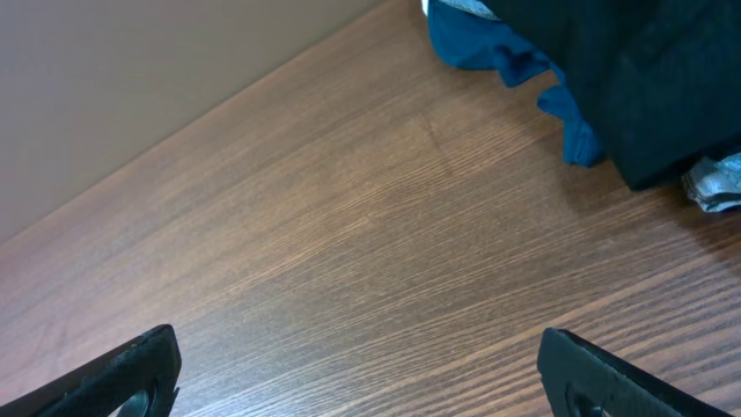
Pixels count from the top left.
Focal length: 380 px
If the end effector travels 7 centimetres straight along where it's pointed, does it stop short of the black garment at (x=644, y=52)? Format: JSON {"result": true}
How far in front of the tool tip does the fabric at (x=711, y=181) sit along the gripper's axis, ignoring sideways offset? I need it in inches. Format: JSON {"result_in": 3.8}
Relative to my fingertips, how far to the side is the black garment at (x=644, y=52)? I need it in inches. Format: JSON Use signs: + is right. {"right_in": 5.6}
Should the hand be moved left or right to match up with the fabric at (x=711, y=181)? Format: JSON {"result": "right"}
